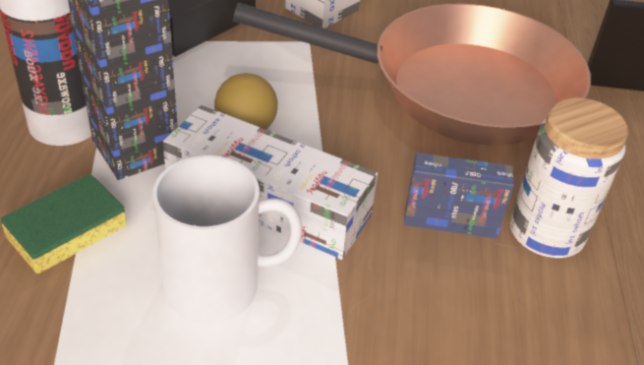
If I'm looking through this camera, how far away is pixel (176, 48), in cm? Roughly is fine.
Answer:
93 cm
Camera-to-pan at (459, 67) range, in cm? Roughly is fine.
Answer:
95 cm
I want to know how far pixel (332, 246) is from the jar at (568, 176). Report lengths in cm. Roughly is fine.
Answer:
21 cm
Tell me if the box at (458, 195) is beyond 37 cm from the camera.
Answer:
yes
